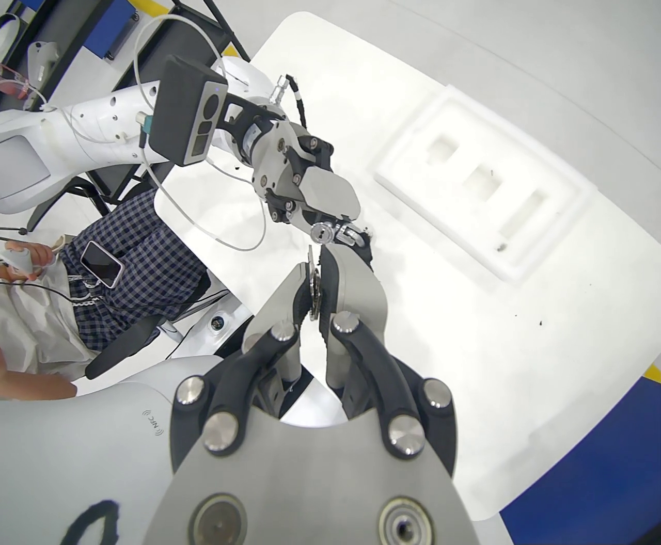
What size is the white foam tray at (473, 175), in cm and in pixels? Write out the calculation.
Actual span: about 32.8 cm
Edges: (409, 122), (559, 241)
Span in the image = sqrt((559 - 409)^2 + (241 - 122)^2) = 191 px
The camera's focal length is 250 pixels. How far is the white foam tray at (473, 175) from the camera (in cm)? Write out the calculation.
Depth = focal length * actual span / span in the image = 250 * 32.8 / 191 = 42.9 cm
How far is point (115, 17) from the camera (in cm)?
130.6
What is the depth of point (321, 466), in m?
0.05
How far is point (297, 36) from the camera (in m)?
0.54
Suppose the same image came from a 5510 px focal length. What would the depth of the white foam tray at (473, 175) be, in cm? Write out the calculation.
Depth = focal length * actual span / span in the image = 5510 * 32.8 / 191 = 946.2 cm
